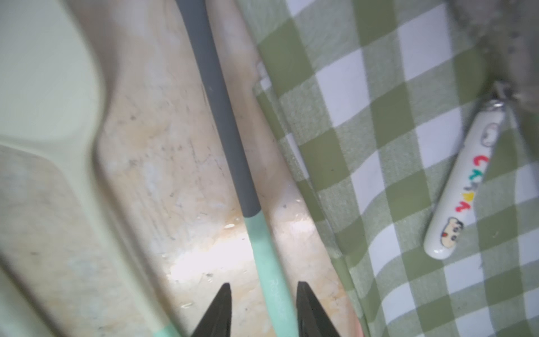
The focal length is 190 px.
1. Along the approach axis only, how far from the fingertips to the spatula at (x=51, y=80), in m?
About 0.045 m.
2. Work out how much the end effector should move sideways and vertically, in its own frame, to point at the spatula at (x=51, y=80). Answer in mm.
Left 112 mm, up 87 mm.
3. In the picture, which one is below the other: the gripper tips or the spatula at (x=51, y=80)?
The gripper tips.
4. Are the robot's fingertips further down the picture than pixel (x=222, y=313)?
No.
